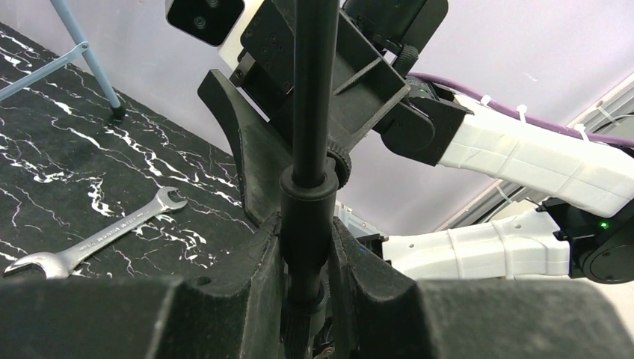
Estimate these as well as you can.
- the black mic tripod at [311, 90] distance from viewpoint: 0.09 meters.
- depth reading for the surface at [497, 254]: 0.35 meters.
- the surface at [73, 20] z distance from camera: 0.36 meters.
